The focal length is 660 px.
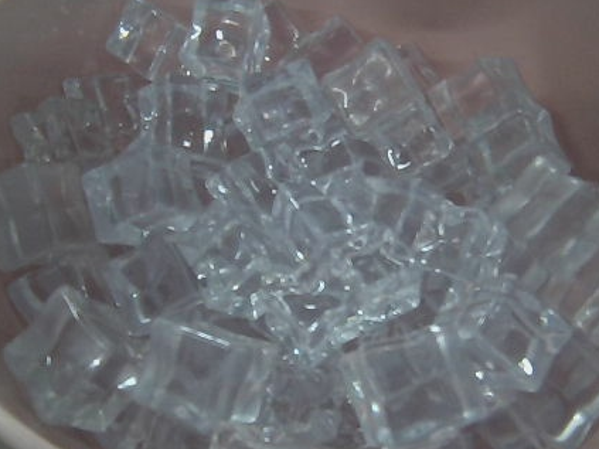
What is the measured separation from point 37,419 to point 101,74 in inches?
4.55

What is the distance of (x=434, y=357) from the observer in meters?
0.151

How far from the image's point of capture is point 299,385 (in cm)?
15.9

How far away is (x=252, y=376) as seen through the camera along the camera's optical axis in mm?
154

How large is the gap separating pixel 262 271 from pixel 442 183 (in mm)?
64

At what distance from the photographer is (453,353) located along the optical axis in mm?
152

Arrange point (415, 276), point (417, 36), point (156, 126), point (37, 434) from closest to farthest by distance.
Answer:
point (37, 434) < point (415, 276) < point (156, 126) < point (417, 36)

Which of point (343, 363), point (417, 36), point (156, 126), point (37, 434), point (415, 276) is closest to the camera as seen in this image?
point (37, 434)

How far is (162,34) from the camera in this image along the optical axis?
0.212m

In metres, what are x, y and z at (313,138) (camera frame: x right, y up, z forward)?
(0.004, 0.027, 0.207)

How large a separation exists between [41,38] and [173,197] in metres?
0.061

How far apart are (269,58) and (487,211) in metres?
0.088

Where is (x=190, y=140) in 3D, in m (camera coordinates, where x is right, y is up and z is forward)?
(-0.034, 0.026, 0.205)

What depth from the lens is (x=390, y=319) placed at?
17.0cm

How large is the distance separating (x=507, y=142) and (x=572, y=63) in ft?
0.123

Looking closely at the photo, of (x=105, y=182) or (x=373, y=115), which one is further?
(x=373, y=115)

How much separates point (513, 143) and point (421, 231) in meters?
0.043

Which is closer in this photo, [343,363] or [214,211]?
[343,363]

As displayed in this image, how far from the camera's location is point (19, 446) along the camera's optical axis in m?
0.102

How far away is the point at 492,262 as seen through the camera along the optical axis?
0.175m

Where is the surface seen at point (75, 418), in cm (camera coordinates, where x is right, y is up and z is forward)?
(-4.9, -4.2, 14.3)

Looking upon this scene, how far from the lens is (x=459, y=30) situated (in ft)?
0.746
